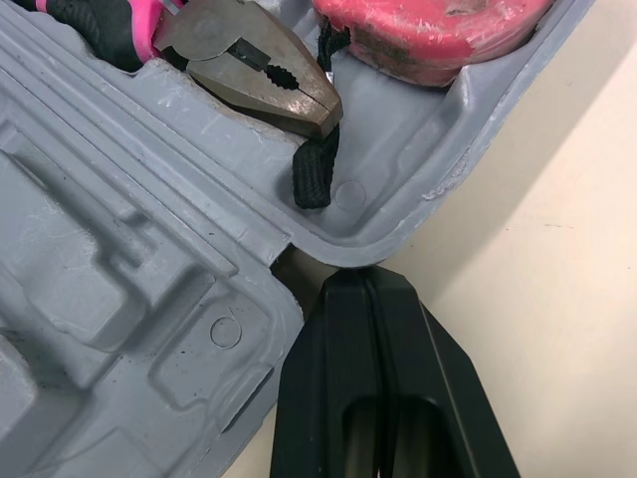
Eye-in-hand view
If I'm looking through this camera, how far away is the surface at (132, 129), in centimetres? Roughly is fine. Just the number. 10
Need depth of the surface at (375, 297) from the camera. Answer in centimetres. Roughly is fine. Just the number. 8
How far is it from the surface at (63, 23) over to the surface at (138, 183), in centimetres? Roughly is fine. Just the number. 6
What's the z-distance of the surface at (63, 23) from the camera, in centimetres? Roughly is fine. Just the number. 11
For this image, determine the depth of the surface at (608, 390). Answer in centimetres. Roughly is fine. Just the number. 10
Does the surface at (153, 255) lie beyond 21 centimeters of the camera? No
